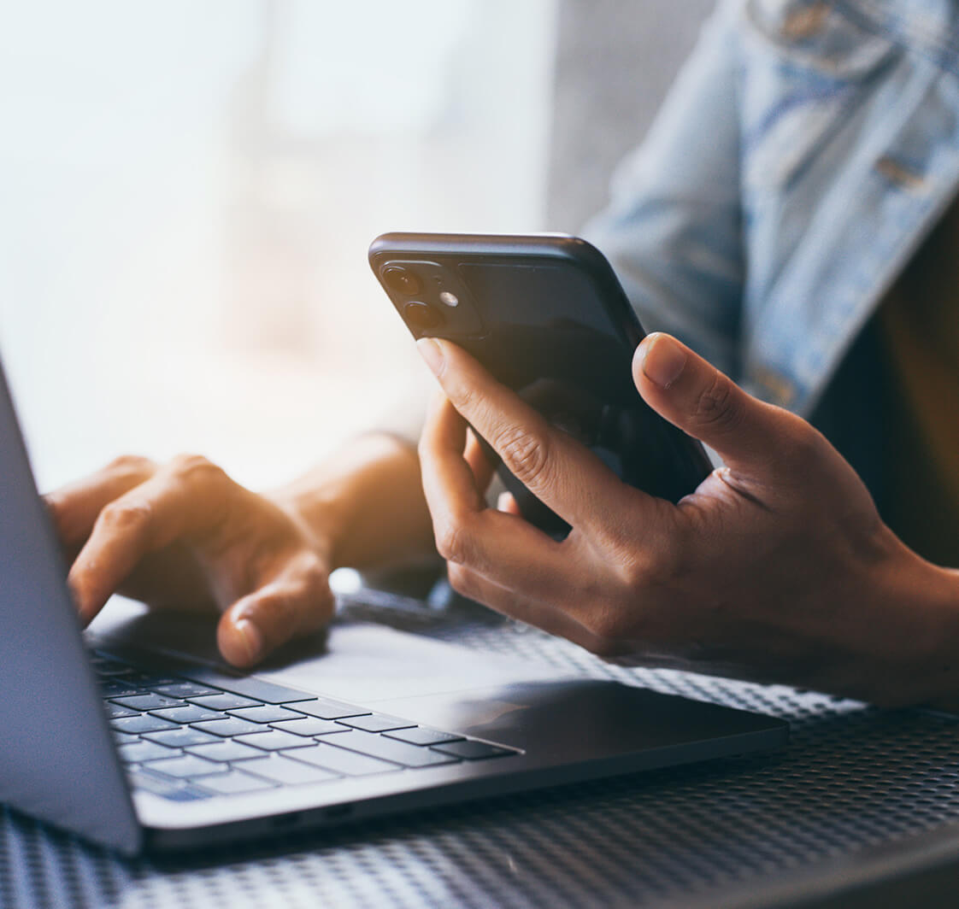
What's the z-distance of the black smartphone from the camera (cm)? Answer: 55
the depth at the laptop keyboard (cm)? Answer: 49
Tell me the distance from the camera to the surface at (485,366). [cm] Answer: 59
is the camera less than 27 cm away from the surface at (497,371)
(yes/no) Answer: No
closer one? the surface at (18,525) / the surface at (147,507) Answer: surface at (18,525)
